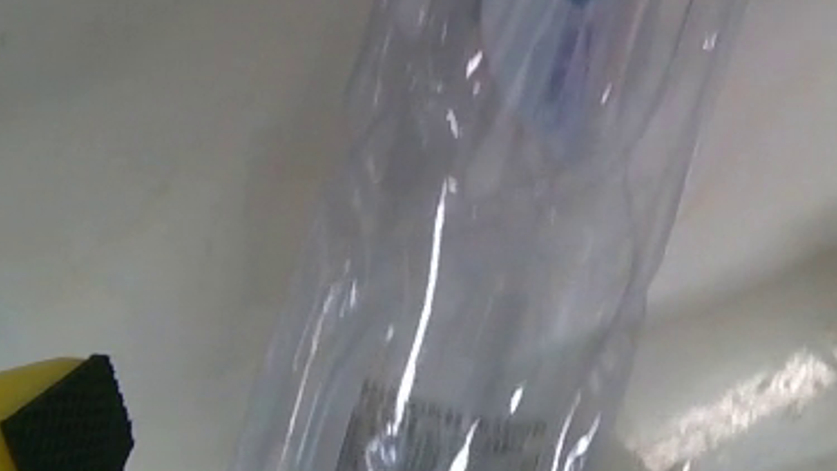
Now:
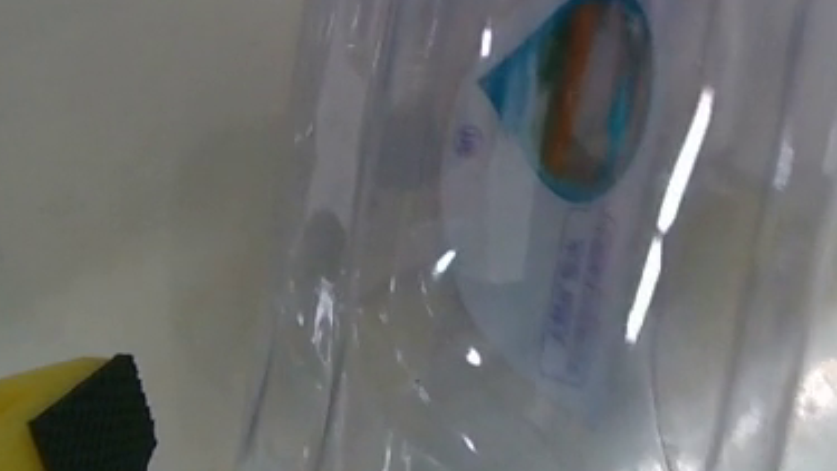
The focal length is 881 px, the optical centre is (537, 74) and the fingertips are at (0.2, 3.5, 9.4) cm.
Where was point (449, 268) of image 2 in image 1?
[483, 36]
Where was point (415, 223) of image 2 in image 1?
out of view
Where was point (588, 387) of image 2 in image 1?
[571, 135]
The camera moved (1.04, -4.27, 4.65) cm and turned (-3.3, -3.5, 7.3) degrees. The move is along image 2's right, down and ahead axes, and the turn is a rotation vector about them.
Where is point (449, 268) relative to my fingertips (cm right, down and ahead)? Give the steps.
Match in image 1: (483, 36)
Lens distortion: small
With the camera's turn undone = (483, 36) rotated by (3.3, 3.5, -7.3) degrees = (529, -11)
Disparity in y = -11 - 268 = -279 px
Pixels from centre = -11 - 74 = -85 px
Depth = (focal length × move down - pixels from centre × move ahead) / disparity = (881 × (-4.27) - (-85) × 4.65) / (-279) = (-3761.87 - (-395.25)) / (-279) = -3366.62 / (-279) = 12.1 cm
Right of the camera = (x - centre x) × depth / focal length = (449 - 537) × 12.1 / 881 = -1.2 cm
Down from the camera = (y - centre y) × depth / focal length = (268 - 74) × 12.1 / 881 = 2.7 cm
Offset = (right, down, depth) - fingertips = (-1.2, 2.7, 12.1) - (0.2, 3.5, 9.4) = (-1.4, -0.8, 2.7) cm
Between the fingers? no
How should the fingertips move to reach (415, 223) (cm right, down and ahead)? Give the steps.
Match in image 1: out of view, so can't triangulate
Depth ≈ 11.9 cm
Right of the camera = (x - centre x) × depth / focal length = (415 - 537) × 11.9 / 881 = -1.6 cm
Down from the camera = (y - centre y) × depth / focal length = (223 - 74) × 11.9 / 881 = 2.0 cm
Offset = (right, down, depth) - fingertips = (-1.6, 2.0, 11.9) - (0.2, 3.5, 9.4) = (-1.8, -1.5, 2.5) cm
Between the fingers? no
